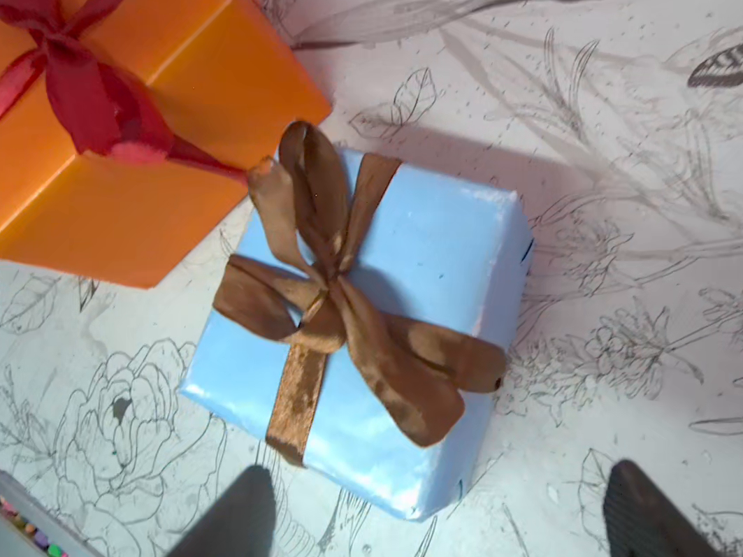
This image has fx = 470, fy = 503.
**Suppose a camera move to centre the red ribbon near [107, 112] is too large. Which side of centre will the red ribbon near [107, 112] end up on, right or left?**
right

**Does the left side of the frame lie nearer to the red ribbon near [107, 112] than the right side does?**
yes

